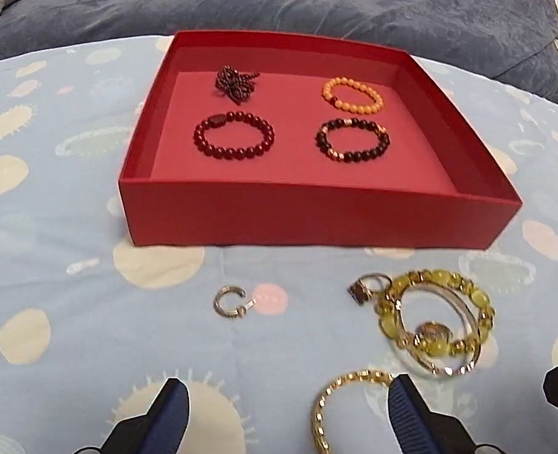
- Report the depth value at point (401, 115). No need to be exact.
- Point (401, 115) sits about 36 centimetres away.
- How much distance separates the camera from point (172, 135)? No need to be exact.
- 29 centimetres from the camera.
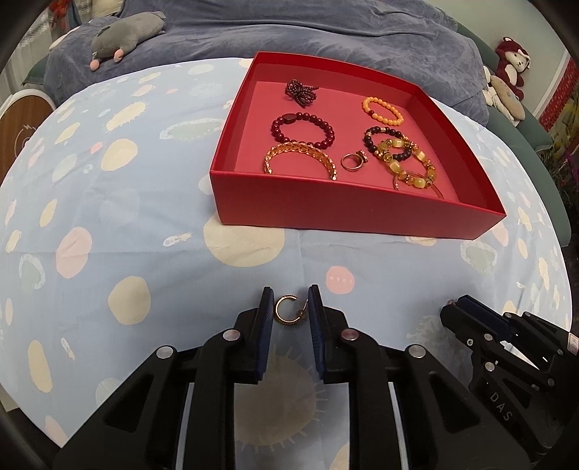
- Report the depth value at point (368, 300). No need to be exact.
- Point (368, 300) sits about 13 centimetres away.
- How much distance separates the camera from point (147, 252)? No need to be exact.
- 13 centimetres from the camera.
